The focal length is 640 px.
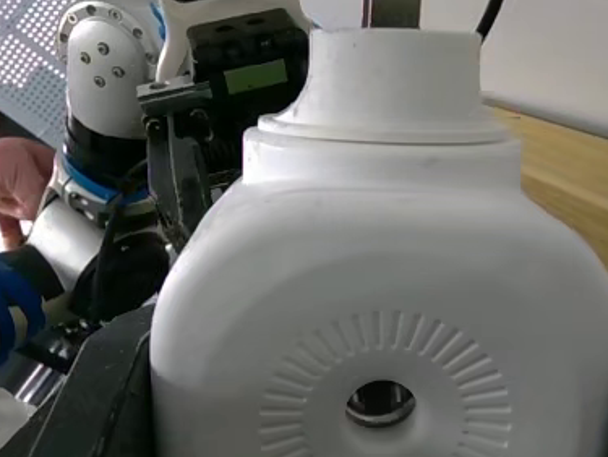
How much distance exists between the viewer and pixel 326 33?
7.7cm

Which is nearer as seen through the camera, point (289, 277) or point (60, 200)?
point (289, 277)

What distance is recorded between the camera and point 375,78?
74 millimetres

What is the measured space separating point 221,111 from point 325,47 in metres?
0.131

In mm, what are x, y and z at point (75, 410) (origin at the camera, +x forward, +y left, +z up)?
(67, 24, -19)

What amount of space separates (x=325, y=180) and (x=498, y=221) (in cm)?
2.0

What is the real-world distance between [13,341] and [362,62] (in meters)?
0.323

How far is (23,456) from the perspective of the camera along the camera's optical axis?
6.3 cm

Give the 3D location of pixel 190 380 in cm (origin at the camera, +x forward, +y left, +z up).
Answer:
(7.2, 1.3, -1.7)

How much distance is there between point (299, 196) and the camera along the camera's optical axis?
7.2cm

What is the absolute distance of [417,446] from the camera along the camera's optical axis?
77 millimetres

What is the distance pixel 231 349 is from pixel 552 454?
40mm

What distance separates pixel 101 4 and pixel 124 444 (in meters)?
0.272

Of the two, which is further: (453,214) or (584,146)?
(584,146)

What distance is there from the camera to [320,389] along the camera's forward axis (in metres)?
0.075

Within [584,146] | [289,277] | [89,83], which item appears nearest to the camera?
[289,277]

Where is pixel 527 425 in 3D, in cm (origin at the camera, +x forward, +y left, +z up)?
(7.4, -2.7, -2.3)

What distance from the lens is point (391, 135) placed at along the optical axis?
7.3 cm

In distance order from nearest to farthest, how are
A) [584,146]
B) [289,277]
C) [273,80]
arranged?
[289,277], [273,80], [584,146]

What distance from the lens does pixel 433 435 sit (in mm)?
76

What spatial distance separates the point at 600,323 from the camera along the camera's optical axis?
7.3cm

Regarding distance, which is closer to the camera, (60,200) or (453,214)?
(453,214)
